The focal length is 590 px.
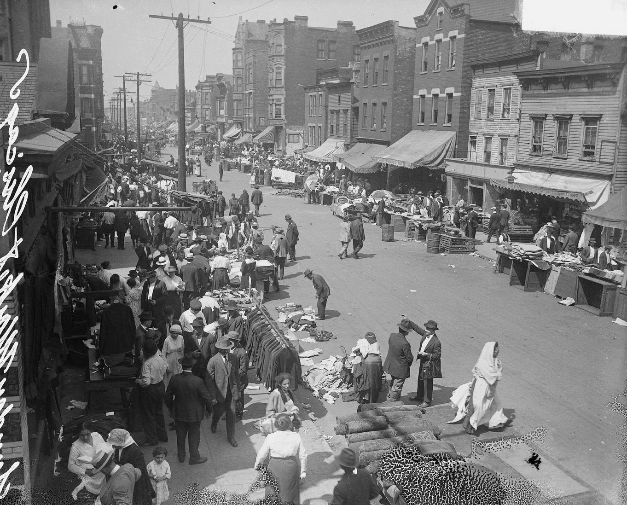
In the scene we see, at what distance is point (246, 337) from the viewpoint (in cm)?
1174

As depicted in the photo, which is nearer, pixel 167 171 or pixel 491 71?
pixel 491 71

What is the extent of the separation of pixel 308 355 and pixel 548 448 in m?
5.30

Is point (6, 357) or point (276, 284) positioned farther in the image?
point (276, 284)

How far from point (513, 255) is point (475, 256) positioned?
4.41m

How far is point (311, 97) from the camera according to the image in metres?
54.5

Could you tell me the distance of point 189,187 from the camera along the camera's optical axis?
140 ft

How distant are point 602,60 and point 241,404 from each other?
22.4 meters

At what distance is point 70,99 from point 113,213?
607 cm

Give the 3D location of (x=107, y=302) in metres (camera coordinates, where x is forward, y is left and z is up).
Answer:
(13.00, 4.53, -1.09)

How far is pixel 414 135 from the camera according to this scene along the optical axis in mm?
38312

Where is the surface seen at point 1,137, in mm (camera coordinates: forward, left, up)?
(6863, 3622, 1336)

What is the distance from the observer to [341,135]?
4847cm

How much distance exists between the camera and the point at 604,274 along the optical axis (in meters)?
16.3

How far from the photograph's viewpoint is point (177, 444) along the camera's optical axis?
29.0 ft

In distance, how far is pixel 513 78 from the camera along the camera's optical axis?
95.6 feet

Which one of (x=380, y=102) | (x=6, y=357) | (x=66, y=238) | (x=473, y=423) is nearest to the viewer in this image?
(x=6, y=357)

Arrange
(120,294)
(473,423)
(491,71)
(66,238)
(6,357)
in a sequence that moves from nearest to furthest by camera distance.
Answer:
(6,357)
(473,423)
(120,294)
(66,238)
(491,71)

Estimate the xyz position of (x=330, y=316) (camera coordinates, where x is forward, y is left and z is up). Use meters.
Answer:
(15.73, -0.46, -1.69)

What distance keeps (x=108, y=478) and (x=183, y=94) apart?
65.1 feet

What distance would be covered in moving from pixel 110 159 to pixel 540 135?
24538 mm

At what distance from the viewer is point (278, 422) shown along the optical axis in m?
7.01

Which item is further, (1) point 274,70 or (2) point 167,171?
(1) point 274,70
